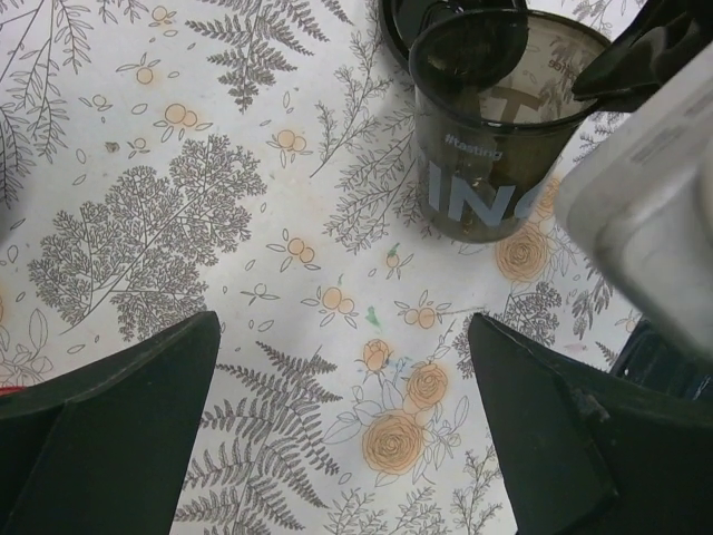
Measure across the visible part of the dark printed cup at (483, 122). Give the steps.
Real size ≈ 6.2 cm
Edges: (417, 109), (568, 140)
Apparent size = √((568 − 417)² + (140 − 109)²) = 154 px
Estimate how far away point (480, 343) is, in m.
0.139
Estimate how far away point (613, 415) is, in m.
0.070
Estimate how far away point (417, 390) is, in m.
0.272
